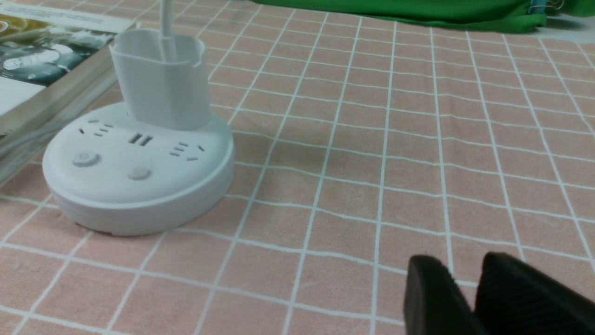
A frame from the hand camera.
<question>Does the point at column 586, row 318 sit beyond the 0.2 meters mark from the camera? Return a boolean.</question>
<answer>False</answer>
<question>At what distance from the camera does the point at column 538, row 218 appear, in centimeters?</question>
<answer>31.0 centimeters</answer>
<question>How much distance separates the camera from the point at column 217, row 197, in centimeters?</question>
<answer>30.2 centimeters</answer>
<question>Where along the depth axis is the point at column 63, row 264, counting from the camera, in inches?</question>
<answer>10.3 inches</answer>
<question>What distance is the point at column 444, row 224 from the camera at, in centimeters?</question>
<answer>30.1 centimeters</answer>
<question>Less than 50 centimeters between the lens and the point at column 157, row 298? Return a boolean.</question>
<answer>True</answer>
